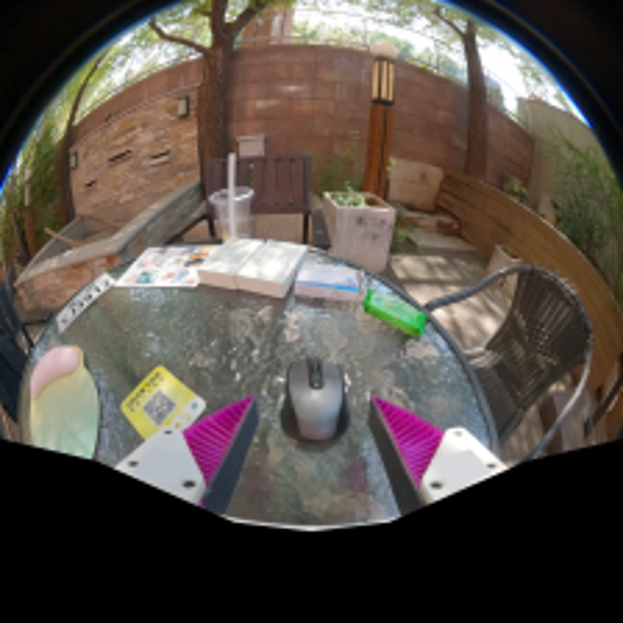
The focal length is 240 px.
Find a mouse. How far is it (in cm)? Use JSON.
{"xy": [315, 393], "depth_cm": 20.6}
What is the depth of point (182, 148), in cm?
218.0
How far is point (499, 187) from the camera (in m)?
2.870
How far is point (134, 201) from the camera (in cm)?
245.8
